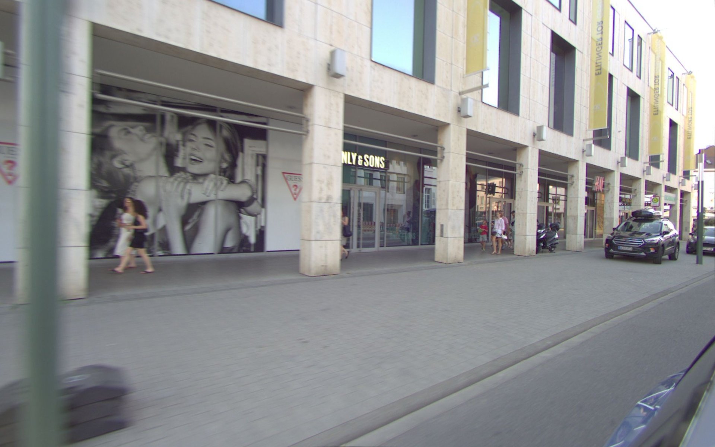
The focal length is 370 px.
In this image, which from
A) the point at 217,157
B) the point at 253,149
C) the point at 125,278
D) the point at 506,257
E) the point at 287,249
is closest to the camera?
the point at 125,278

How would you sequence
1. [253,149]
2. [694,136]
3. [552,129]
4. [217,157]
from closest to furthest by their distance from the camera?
[217,157], [253,149], [552,129], [694,136]

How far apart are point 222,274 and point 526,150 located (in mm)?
12364

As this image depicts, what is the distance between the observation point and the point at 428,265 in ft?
34.8

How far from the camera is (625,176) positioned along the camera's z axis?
24.3m

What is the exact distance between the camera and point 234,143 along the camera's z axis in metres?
10.7

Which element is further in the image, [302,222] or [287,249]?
[287,249]

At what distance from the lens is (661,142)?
23.4m

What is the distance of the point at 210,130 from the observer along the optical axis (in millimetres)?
10210

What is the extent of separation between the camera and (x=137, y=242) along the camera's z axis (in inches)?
312

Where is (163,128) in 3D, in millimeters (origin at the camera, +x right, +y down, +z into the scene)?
(-4843, -2243, 9464)

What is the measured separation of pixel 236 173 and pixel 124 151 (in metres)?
2.79

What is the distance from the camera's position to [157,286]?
677cm

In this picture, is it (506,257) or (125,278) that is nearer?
(125,278)

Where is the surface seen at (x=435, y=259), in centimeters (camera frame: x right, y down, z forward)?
(269, 125, 1196)

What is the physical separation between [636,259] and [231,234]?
1504 cm

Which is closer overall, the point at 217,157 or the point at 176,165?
the point at 176,165

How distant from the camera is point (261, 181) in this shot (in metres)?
11.2

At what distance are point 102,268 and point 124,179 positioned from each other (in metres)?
2.07

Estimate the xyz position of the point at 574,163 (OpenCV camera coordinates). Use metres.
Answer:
(10.72, -2.58, 17.90)

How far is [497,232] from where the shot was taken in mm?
14700

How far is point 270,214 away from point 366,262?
3281mm

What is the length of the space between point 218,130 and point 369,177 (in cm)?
870
